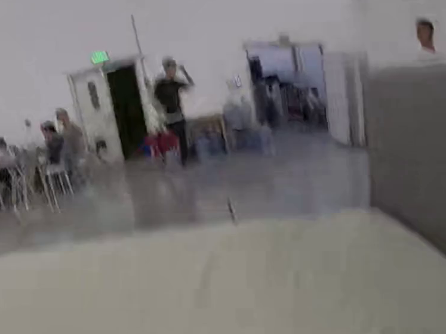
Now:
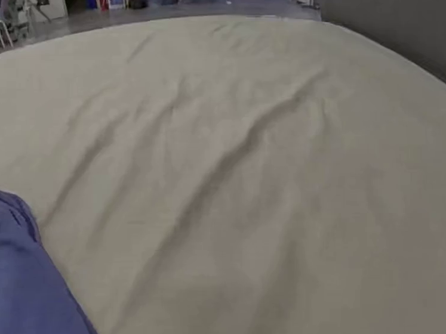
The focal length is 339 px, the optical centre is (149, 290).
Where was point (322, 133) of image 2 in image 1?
out of view
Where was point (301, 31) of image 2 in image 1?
[356, 239]
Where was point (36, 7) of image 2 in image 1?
[95, 153]
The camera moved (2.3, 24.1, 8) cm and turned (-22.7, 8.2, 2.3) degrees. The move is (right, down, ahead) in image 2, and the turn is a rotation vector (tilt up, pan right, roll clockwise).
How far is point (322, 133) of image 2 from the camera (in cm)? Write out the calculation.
Same point in image 1: out of view, so can't triangulate
Depth by eye ≈ 33.3 cm
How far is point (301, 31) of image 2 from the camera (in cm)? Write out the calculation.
Same point in image 1: (356, 239)
Lens distortion: too large to triangulate
Depth by eye ≈ 68.5 cm
